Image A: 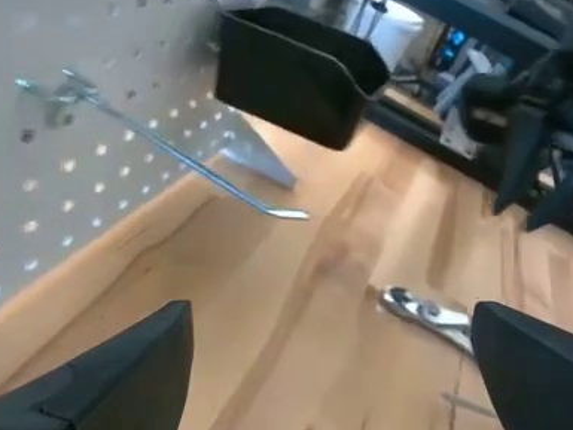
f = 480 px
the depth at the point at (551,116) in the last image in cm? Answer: Somewhere near 35.1 centimeters.
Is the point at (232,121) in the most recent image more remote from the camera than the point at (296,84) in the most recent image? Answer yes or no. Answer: yes
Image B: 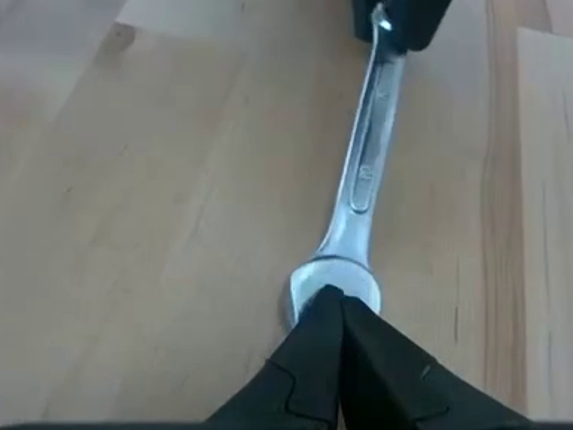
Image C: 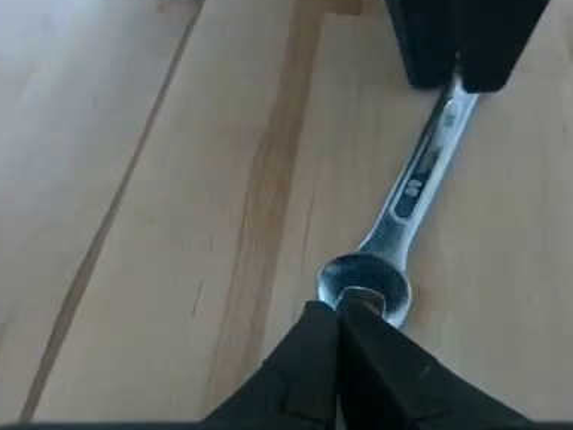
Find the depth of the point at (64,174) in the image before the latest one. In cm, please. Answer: I'd say 12.8 centimeters.
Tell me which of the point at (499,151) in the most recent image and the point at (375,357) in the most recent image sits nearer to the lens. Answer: The point at (375,357) in the most recent image is closer to the camera.
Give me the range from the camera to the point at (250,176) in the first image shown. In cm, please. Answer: It's roughly 44.2 centimeters from the lens.
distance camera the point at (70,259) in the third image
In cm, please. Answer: Looks like 12.6 centimeters.
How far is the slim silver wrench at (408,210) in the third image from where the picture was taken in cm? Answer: The camera is 13.3 centimeters from the slim silver wrench at (408,210) in the third image.
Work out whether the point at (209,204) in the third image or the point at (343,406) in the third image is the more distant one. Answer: It's the point at (209,204) in the third image.
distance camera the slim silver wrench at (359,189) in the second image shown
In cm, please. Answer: 13.5 centimeters from the camera.
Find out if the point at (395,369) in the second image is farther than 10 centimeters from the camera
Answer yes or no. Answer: no
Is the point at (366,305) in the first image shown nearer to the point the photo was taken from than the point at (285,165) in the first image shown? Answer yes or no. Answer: yes
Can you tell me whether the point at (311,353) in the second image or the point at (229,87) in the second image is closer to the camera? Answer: The point at (311,353) in the second image is the nearer one.
